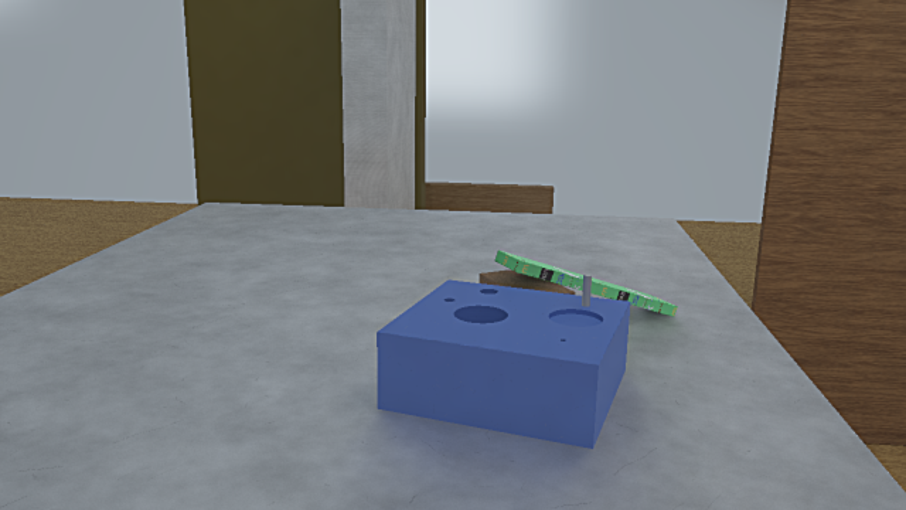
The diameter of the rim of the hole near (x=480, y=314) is 4.2 cm.
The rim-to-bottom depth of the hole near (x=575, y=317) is 0.4 cm.
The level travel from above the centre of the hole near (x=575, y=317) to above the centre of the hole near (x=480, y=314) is 7.2 cm.
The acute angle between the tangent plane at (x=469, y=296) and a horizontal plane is 0°.
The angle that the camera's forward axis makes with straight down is 75°.
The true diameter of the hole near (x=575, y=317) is 4.1 cm.
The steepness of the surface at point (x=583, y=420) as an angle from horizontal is 90°.
